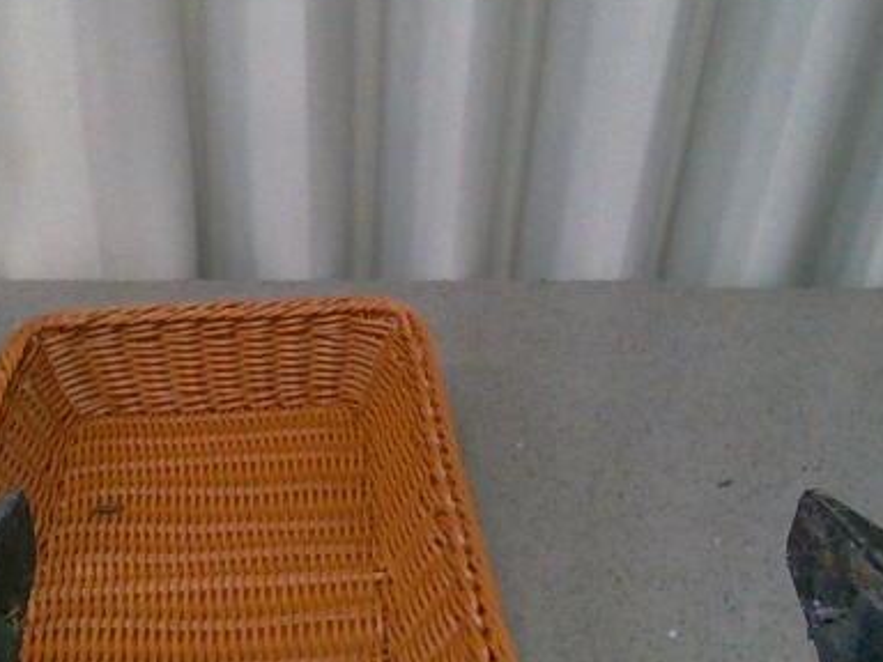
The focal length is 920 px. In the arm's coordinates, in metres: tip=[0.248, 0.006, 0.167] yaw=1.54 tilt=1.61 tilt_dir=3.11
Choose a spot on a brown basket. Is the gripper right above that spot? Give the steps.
Brown basket: at (267, 658)
Where the gripper would land: below the picture
Error right in the picture ≈ -0.038 m
Error up in the picture ≈ 0.206 m
Picture right, in the arm's axes = (cos(yaw), sin(yaw)) = (cos(1.54), sin(1.54)) = (0.031, 1.000)
Picture up, in the arm's axes = (-sin(yaw), cos(yaw)) = (-1.000, 0.031)
Move = error right · picture right + error up · picture up = -0.038 · (0.031, 1.000) + 0.206 · (-1.000, 0.031) = (-0.207, -0.032) m
New position = tip + move = (0.248, 0.006) + (-0.207, -0.032) = (0.041, -0.026) m
Distance to move = √((-0.207)² + (-0.032)²) = 0.209 m
Lined up (within 0.02 m)? 0.209 ≥ 0.02, so no
